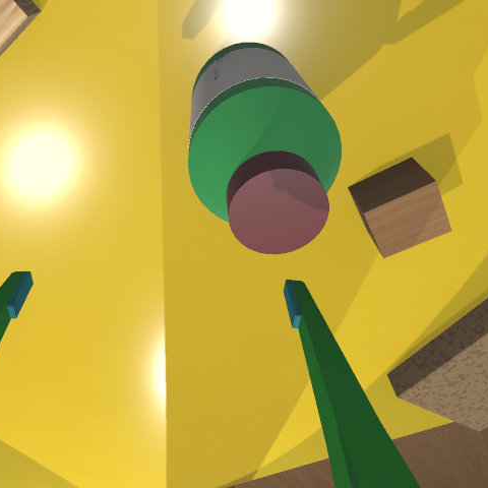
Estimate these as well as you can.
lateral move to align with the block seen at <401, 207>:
12 cm right
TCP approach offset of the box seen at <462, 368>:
9 cm
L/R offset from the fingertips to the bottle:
3 cm right
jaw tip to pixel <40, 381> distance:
28 cm
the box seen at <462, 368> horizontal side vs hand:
right
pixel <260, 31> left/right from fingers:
4 cm right
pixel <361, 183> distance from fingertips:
16 cm
